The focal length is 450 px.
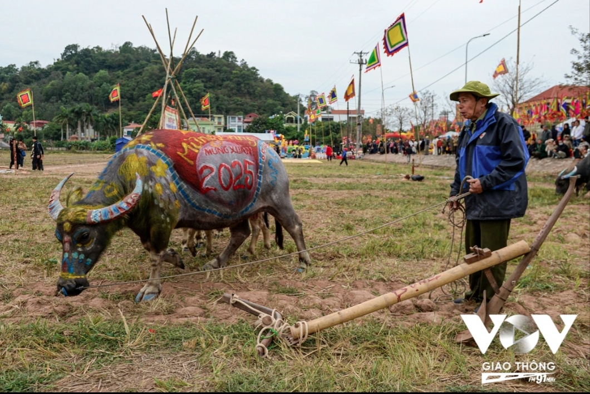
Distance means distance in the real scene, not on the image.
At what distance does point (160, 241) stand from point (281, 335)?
5.72 feet

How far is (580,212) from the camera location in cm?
891

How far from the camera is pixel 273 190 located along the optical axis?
5203mm

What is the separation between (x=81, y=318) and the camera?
3551 mm

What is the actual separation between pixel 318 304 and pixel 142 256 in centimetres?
264

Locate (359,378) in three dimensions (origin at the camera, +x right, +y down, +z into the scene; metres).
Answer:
(0.39, 1.09, 2.68)

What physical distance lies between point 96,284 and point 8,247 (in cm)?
189

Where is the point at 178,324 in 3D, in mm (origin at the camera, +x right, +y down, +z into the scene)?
(-908, 995, 3486)

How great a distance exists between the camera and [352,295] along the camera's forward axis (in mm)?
4266

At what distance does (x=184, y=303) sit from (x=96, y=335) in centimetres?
97

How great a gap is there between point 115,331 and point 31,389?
77 cm

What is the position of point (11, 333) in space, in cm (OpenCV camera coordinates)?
(-202, 97, 318)

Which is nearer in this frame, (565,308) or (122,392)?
(122,392)

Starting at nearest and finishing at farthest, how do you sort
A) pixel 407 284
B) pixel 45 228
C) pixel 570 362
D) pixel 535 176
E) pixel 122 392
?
pixel 122 392
pixel 570 362
pixel 407 284
pixel 45 228
pixel 535 176

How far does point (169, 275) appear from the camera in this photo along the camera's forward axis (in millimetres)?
4984

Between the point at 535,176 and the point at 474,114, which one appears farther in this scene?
the point at 535,176

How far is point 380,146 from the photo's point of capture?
142 ft

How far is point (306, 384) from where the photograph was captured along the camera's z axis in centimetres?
260

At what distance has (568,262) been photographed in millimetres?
5426

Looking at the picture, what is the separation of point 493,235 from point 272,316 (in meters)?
1.91

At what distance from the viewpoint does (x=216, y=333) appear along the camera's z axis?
3.29 m

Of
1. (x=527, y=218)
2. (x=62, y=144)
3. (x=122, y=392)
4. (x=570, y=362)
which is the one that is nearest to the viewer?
(x=122, y=392)

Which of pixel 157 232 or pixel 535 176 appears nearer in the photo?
pixel 157 232
